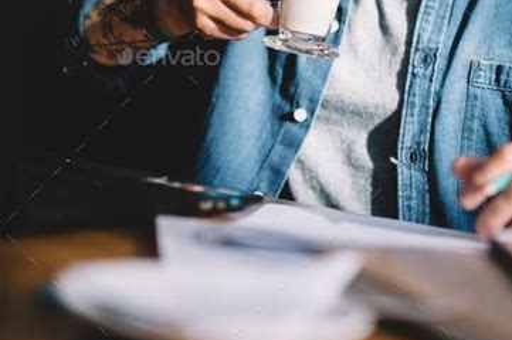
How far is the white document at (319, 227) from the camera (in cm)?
77.9
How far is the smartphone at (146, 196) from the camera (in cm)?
86.5
